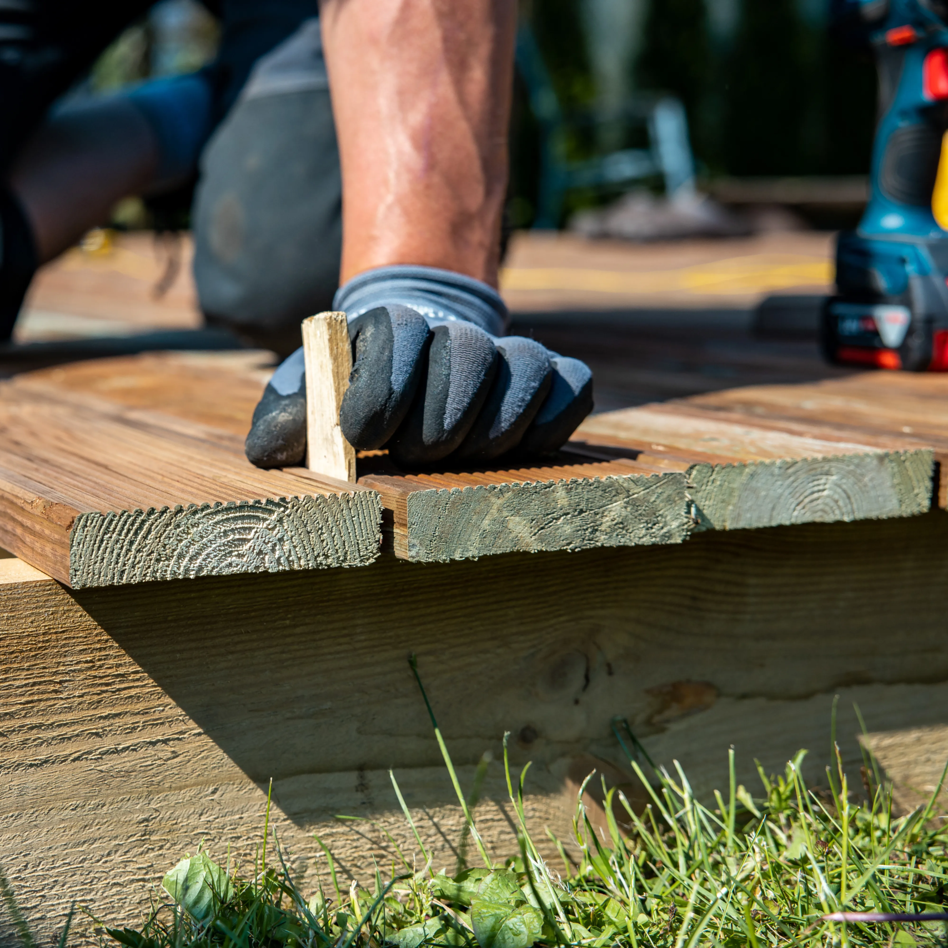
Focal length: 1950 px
range to the black and gray work glove:
82.1 cm.
